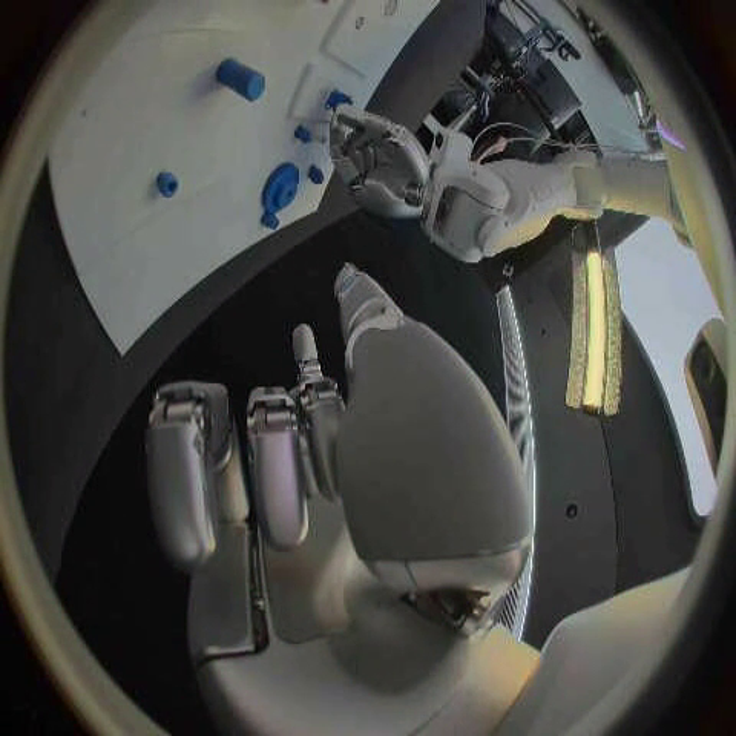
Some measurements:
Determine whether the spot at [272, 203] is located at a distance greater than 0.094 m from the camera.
Yes.
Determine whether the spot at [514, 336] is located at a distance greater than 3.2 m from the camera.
No.
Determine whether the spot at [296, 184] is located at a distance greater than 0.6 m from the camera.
No.
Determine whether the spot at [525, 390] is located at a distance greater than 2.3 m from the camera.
No.
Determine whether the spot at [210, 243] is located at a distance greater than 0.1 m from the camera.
Yes.
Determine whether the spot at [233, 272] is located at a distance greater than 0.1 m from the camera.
Yes.
